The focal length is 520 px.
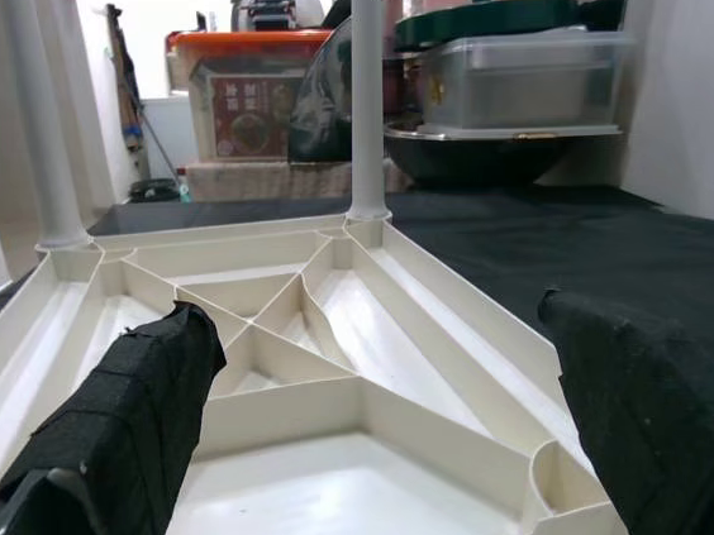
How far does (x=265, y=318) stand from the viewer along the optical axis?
360 millimetres

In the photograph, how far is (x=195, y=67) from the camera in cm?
110.9

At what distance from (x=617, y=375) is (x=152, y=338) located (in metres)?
0.073

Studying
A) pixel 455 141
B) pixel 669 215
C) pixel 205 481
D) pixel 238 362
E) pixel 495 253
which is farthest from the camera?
pixel 455 141

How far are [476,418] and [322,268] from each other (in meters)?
0.234

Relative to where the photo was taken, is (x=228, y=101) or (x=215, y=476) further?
(x=228, y=101)

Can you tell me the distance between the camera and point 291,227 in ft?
1.785

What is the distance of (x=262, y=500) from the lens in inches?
9.17

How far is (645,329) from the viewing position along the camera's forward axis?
0.250 ft

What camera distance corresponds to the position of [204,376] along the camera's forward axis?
97 millimetres

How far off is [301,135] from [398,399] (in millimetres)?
956

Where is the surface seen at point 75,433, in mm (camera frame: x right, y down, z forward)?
(-34, 20, 61)

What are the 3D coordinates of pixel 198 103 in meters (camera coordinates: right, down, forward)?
(-0.352, -0.363, 1.140)

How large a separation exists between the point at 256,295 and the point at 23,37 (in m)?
0.299

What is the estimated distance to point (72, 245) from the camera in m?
0.499

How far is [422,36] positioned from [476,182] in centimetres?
26.4

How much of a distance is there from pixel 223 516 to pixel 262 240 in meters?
0.320

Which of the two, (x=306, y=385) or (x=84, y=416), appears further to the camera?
(x=306, y=385)

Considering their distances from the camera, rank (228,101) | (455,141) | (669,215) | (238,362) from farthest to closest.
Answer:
(228,101) > (455,141) > (669,215) > (238,362)

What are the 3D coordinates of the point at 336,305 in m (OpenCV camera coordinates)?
(-0.018, 0.033, 0.438)

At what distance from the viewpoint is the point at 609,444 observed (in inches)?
3.27

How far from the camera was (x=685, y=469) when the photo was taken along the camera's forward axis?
0.221 feet
